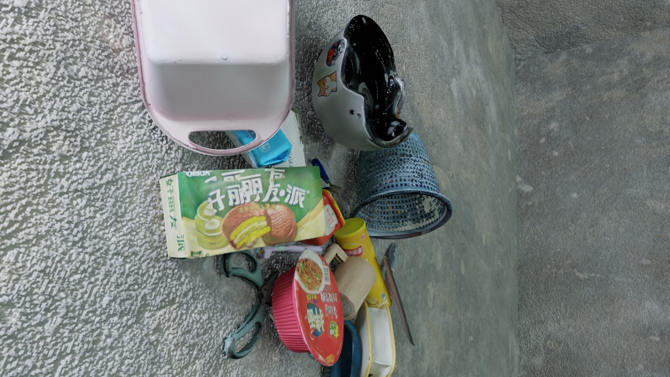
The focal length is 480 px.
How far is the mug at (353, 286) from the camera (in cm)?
95.7
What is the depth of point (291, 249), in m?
0.861
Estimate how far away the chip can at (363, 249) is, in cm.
103.6
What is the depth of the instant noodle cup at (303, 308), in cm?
81.6
